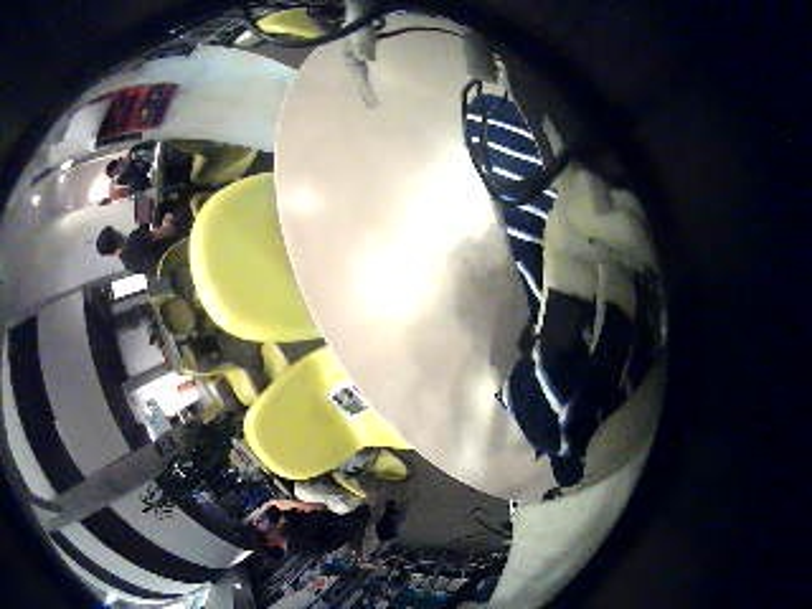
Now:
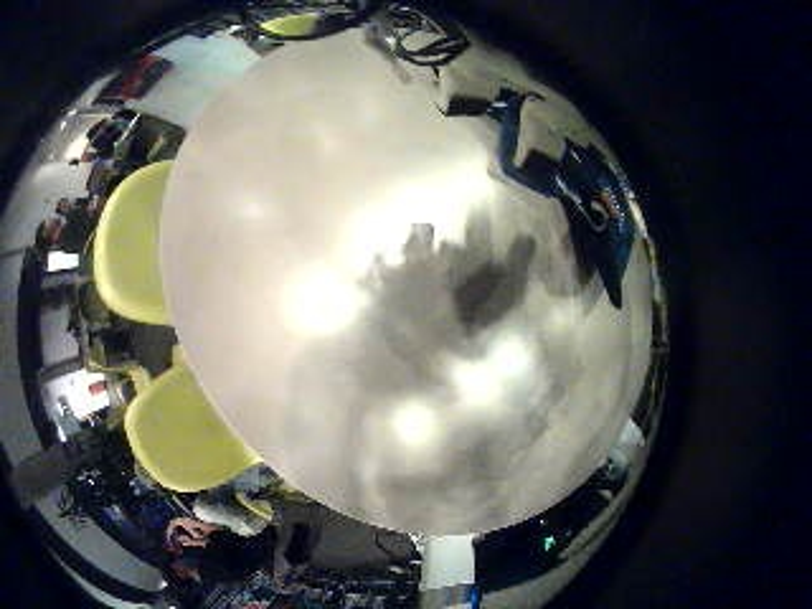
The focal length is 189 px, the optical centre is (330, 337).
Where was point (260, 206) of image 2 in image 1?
[439, 252]
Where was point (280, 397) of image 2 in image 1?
[456, 407]
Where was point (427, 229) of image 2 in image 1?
[572, 288]
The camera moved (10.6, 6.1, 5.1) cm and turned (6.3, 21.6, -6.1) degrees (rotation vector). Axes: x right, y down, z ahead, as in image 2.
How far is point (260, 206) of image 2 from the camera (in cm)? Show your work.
In image 1: (439, 252)
Lens distortion: too large to triangulate
Estimated depth: about 13.9 cm
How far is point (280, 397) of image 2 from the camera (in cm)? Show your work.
In image 1: (456, 407)
Lens distortion: too large to triangulate
Estimated depth: about 16.9 cm
